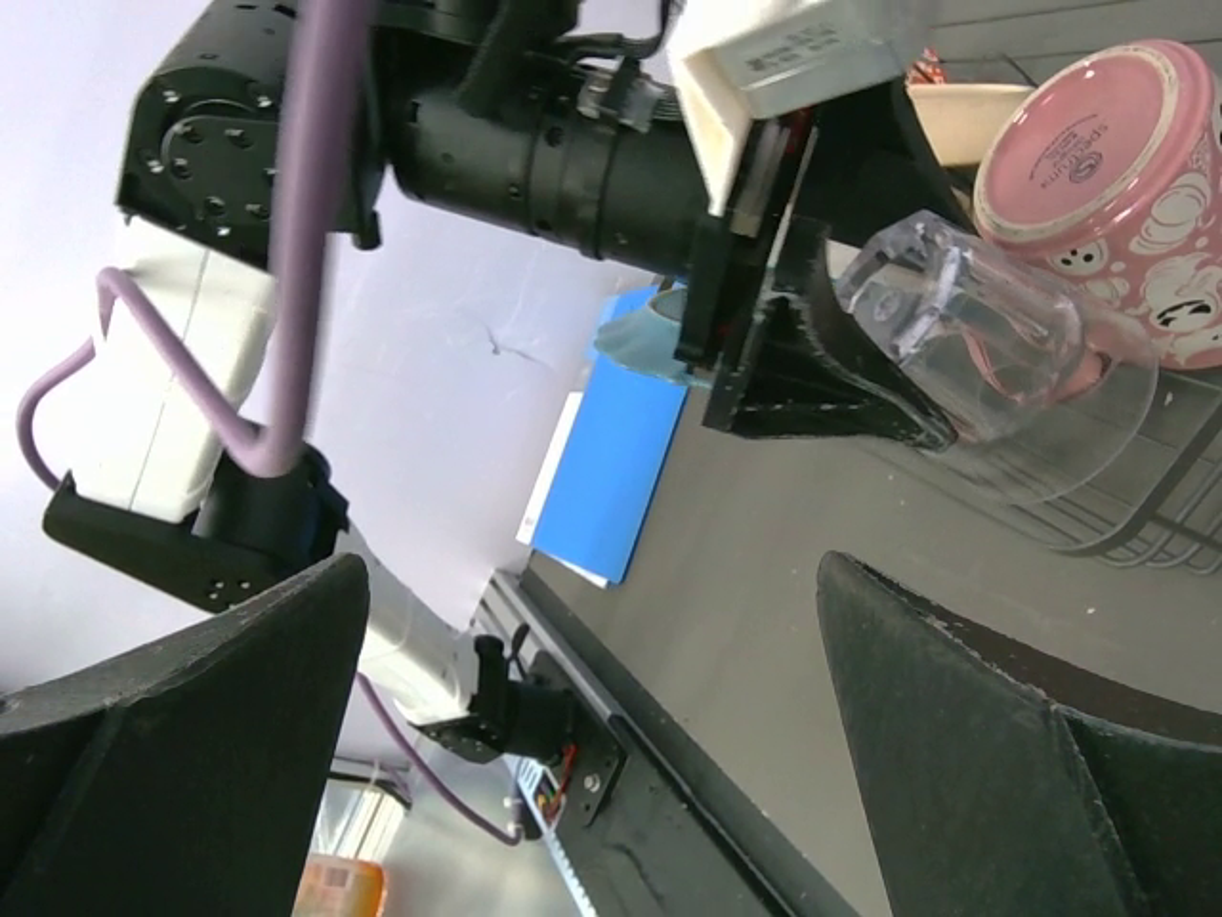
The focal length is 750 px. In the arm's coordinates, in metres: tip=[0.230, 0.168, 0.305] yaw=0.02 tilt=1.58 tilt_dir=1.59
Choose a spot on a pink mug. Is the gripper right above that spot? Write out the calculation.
Pink mug: at (1100, 176)
Spot straight below the gripper: right of the picture
Offset right in the picture ≈ 0.100 m, after correcting for the viewing angle (in raw pixels, the point is left of the landing spot)
Offset up in the picture ≈ 0.167 m
Picture right, in the arm's axes = (cos(yaw), sin(yaw)) = (cos(0.02), sin(0.02)) = (1.000, 0.020)
Picture up, in the arm's axes = (-sin(yaw), cos(yaw)) = (-0.020, 1.000)
Move = offset right × picture right + offset up × picture up = 0.100 × (1.000, 0.020) + 0.167 × (-0.020, 1.000) = (0.097, 0.169) m
Target = tip + move = (0.230, 0.168) + (0.097, 0.169) = (0.327, 0.337) m
Length of the move = √(0.097² + 0.169²) = 0.195 m
Lined up (within 0.02 m)? 0.195 ≥ 0.02, so no
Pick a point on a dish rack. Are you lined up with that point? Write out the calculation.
Dish rack: at (1114, 514)
Spot straight below the gripper: right of the picture
Offset right in the picture ≈ 0.019 m, after correcting for the viewing angle (in raw pixels, the point is left of the landing spot)
Offset up in the picture ≈ 0.128 m
Picture right, in the arm's axes = (cos(yaw), sin(yaw)) = (cos(0.02), sin(0.02)) = (1.000, 0.020)
Picture up, in the arm's axes = (-sin(yaw), cos(yaw)) = (-0.020, 1.000)
Move = offset right × picture right + offset up × picture up = 0.019 × (1.000, 0.020) + 0.128 × (-0.020, 1.000) = (0.016, 0.128) m
Target = tip + move = (0.230, 0.168) + (0.016, 0.128) = (0.246, 0.296) m
Length of the move = √(0.016² + 0.128²) = 0.129 m
Lined up (within 0.02 m)? 0.129 ≥ 0.02, so no
